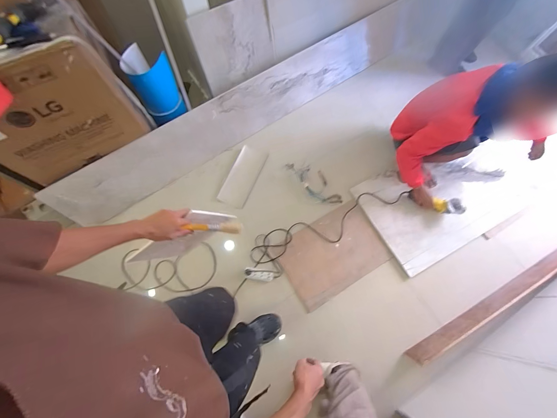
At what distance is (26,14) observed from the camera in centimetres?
79.1

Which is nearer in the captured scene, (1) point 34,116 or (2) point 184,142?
(1) point 34,116

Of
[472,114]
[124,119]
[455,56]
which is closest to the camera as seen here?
[472,114]

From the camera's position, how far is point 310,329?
129.7 centimetres

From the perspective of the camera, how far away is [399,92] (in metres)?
1.759

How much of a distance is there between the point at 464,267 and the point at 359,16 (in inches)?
60.42

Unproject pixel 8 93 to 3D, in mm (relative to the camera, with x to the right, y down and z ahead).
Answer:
(-834, -357, 802)

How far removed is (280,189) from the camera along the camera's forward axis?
152.9 centimetres

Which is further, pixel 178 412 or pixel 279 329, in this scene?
pixel 279 329

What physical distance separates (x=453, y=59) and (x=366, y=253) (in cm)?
143.8

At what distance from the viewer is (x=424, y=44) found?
1750 mm

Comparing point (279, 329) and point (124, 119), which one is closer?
point (124, 119)

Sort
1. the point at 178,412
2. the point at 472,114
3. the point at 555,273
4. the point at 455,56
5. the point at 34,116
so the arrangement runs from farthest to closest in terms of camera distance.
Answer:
1. the point at 455,56
2. the point at 555,273
3. the point at 472,114
4. the point at 34,116
5. the point at 178,412

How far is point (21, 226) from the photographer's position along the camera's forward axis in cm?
36.7

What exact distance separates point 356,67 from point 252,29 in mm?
848

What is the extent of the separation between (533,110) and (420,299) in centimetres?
92.6

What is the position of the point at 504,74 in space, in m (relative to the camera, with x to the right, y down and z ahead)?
(0.832, -0.493, 0.957)

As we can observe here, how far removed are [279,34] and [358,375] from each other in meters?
1.730

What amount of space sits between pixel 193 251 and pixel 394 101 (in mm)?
1622

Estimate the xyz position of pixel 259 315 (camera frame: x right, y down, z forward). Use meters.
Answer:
(-0.097, 0.542, 1.326)

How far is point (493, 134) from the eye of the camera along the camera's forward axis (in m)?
1.100

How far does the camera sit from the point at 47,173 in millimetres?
1131

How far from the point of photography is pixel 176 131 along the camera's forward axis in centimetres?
136.5
